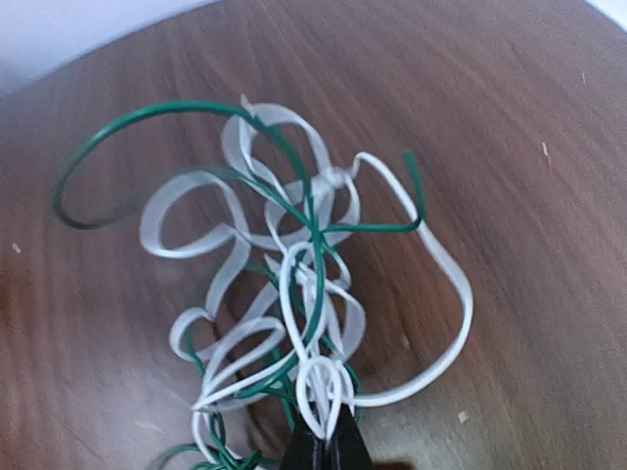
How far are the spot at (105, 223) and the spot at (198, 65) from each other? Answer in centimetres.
13cm

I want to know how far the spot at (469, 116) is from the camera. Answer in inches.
Roughly 7in from the viewpoint.

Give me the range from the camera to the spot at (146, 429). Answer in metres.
Estimated at 0.12m.

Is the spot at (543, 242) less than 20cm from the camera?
Yep

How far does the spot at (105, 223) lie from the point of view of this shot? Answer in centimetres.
17cm or so.

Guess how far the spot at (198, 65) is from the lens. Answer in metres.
Somewhere near 0.23m.

